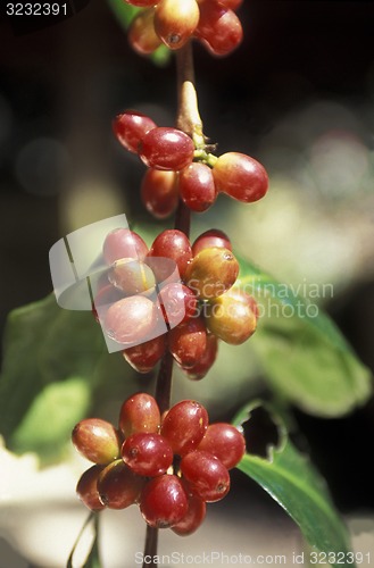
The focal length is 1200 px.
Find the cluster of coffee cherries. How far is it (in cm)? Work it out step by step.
Pixel: (158, 461)
Endpoints: (76, 448), (235, 464)
Apparent size = √((235 − 76)² + (464 − 448)²) = 160 px
Real size ≈ 4.4 cm
Depth = focal length × real size ÷ apparent size = 1200 × 4.4 ÷ 160 = 33.0 cm
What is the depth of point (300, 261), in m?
0.454
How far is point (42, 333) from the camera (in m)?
0.413
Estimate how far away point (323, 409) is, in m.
0.465
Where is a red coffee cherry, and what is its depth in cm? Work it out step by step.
Pixel: (185, 426)
Endpoints: (175, 452), (193, 400)
Apparent size = √((193 − 175)² + (452 − 400)²) = 55 px
Real size ≈ 1.5 cm
Depth = focal length × real size ÷ apparent size = 1200 × 1.5 ÷ 55 = 32.7 cm
